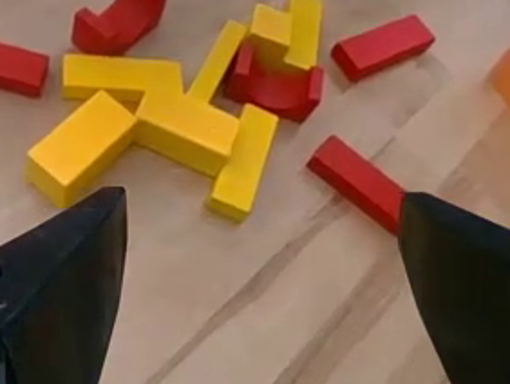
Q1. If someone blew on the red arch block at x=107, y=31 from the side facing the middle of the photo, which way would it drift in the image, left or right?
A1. left

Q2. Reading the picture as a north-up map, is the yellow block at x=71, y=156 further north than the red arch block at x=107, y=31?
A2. no

